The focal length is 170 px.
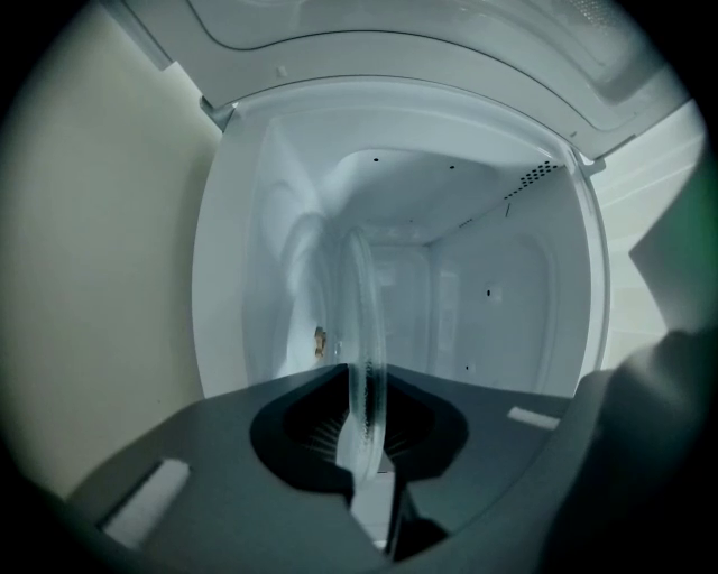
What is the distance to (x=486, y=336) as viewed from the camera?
0.528ft

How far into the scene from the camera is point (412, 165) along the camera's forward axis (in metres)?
0.106

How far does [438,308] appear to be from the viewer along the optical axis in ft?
0.886

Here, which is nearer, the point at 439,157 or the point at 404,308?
the point at 439,157

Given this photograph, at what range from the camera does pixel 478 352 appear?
0.173 m

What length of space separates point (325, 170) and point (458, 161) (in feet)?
0.296

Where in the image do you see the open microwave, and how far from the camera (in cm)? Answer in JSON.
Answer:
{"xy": [494, 281], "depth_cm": 14.8}

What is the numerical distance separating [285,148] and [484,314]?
0.763ft

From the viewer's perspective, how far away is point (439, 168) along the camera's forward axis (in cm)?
10.3

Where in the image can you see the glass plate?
[361,326]

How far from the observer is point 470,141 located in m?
0.063

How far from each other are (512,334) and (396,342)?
0.194m

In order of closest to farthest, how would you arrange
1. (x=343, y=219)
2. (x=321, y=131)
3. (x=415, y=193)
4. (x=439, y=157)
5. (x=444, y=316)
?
(x=321, y=131), (x=439, y=157), (x=415, y=193), (x=343, y=219), (x=444, y=316)

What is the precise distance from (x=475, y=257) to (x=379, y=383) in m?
0.181

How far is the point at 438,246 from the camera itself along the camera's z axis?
260mm

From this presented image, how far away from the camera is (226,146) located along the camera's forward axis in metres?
0.054

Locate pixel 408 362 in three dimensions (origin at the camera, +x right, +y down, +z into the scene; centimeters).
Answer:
(9.7, 14.6, 28.9)

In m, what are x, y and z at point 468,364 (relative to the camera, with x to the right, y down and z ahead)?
(0.149, 0.108, 0.189)

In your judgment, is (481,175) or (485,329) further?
(485,329)
